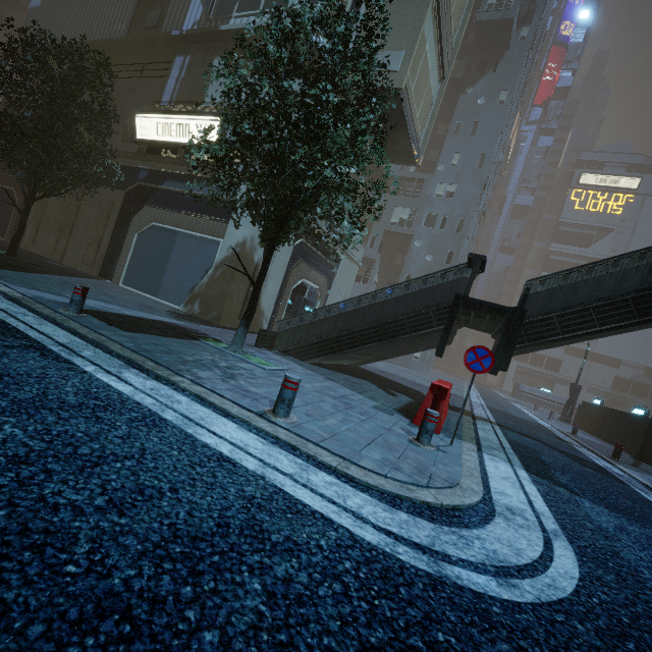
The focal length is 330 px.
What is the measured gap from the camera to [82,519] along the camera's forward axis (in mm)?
1745

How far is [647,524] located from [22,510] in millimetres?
7781

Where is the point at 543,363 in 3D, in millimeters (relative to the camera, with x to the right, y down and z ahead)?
(41970, 7175, 62906)

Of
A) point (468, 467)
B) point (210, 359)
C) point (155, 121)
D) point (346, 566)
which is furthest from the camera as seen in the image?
point (155, 121)

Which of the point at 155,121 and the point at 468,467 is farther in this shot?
the point at 155,121

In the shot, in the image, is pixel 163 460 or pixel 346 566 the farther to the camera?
pixel 163 460

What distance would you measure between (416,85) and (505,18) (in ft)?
65.2

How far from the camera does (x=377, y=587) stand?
1.96 m

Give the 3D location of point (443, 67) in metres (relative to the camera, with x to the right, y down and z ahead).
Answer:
(6.71, -14.72, 18.58)

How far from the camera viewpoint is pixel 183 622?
4.57 feet

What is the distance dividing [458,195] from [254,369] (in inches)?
1158

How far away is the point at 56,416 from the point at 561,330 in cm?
934

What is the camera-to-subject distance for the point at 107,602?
54.0 inches

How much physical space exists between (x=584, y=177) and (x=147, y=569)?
85.8 metres

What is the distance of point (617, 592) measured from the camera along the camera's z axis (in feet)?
9.20

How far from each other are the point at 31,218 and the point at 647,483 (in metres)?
29.7

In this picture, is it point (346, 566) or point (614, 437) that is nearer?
point (346, 566)

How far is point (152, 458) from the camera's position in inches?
98.4

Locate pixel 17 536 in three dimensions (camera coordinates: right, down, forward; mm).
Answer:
(-1448, 988, 1531)

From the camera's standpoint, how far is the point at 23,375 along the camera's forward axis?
318 cm

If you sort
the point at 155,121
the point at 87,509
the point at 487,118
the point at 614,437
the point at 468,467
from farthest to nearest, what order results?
the point at 487,118 > the point at 614,437 > the point at 155,121 > the point at 468,467 > the point at 87,509

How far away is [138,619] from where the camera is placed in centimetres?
134

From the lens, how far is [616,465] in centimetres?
1058
